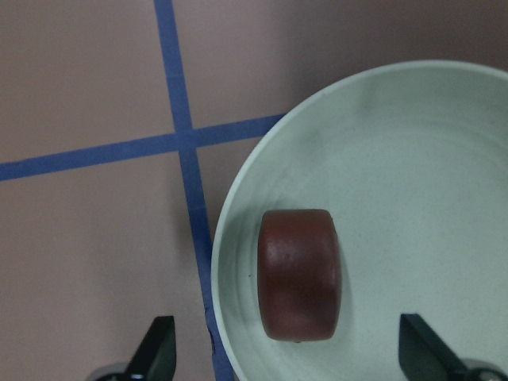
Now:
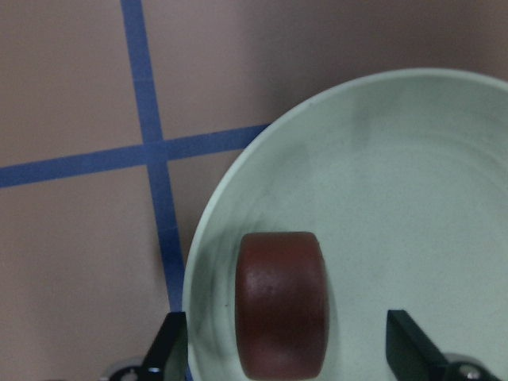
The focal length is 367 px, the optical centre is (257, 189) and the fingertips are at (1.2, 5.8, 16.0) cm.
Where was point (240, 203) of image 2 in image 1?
[262, 184]
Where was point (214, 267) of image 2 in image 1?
[239, 241]
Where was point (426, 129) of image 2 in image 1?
[432, 116]
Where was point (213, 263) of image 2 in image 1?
[238, 237]
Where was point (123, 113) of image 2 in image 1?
[157, 105]
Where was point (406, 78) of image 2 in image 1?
[411, 70]
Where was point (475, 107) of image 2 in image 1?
[478, 95]
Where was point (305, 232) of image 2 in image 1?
[321, 210]
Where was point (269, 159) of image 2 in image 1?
[287, 144]
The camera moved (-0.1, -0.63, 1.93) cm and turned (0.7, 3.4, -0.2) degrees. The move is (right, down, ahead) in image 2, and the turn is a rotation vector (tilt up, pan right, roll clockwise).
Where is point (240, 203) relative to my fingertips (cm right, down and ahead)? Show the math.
Same point in image 1: (262, 184)
Lens distortion: small
Corrected for the turn = (262, 184) rotated by (-0.7, -3.4, 0.2) degrees = (240, 188)
Disparity in y = 188 - 203 = -15 px
Pixels from centre = 188 - 189 = -1 px
Depth = (focal length * move down - pixels from centre * move ahead) / disparity = (367 * (-0.63) - (-1) * 1.93) / (-15) = (-231.21 - (-1.93)) / (-15) = -229.28 / (-15) = 15.3 cm
Right of the camera = (x - centre x) * depth / focal length = (240 - 257) * 15.3 / 367 = -0.7 cm
Down from the camera = (y - centre y) * depth / focal length = (203 - 189) * 15.3 / 367 = 0.6 cm
From the fingertips = (right, down, depth) - fingertips = (-0.7, 0.6, 15.3) - (1.2, 5.8, 16.0) = (-1.9, -5.2, -0.7) cm
Between the fingers? no
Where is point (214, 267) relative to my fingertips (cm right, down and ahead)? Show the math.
Same point in image 1: (239, 241)
Lens distortion: small
Corrected for the turn = (239, 241) rotated by (-0.7, -3.4, 0.2) degrees = (217, 246)
Disparity in y = 246 - 267 = -21 px
Pixels from centre = 246 - 189 = 57 px
Depth = (focal length * move down - pixels from centre * move ahead) / disparity = (367 * (-0.63) - 57 * 1.93) / (-21) = (-231.21 - 110.01) / (-21) = -341.22 / (-21) = 16.2 cm
Right of the camera = (x - centre x) * depth / focal length = (214 - 257) * 16.2 / 367 = -1.9 cm
Down from the camera = (y - centre y) * depth / focal length = (267 - 189) * 16.2 / 367 = 3.4 cm
From the fingertips = (right, down, depth) - fingertips = (-1.9, 3.4, 16.2) - (1.2, 5.8, 16.0) = (-3.1, -2.4, 0.2) cm
Between the fingers? no
